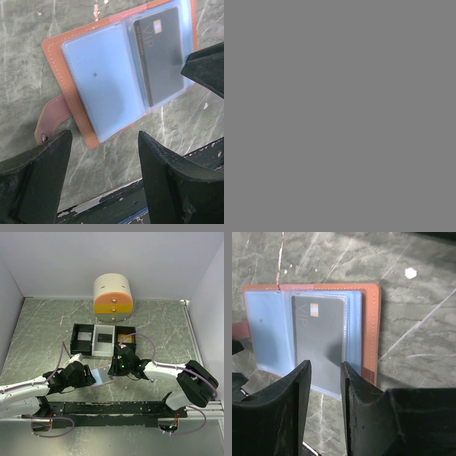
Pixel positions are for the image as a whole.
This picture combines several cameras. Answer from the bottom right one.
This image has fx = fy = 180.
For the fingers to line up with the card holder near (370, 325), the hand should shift 31 millimetres to the right.
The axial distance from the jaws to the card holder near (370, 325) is 16 millimetres.
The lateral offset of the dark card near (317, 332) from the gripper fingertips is 10 millimetres to the left.
